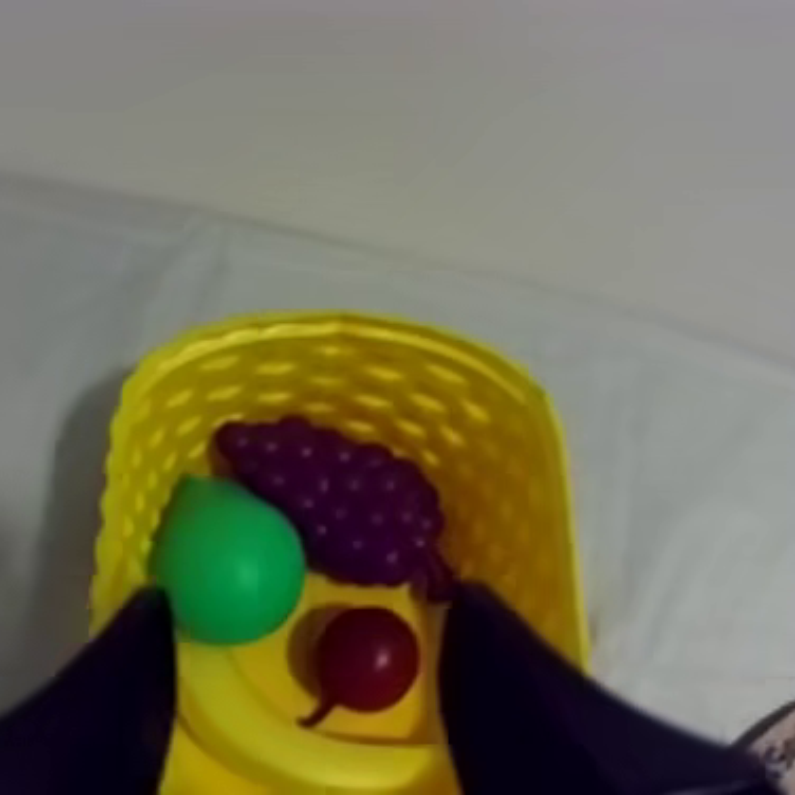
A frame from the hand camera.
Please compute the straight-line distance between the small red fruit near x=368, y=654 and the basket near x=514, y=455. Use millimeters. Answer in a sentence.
The actual distance between the small red fruit and the basket is close to 116 millimeters.

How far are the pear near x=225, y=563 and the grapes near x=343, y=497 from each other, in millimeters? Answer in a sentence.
The distance separating the pear and the grapes is roughly 73 millimeters.

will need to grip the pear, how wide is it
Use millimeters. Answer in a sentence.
The true width of the pear is 69 millimeters.

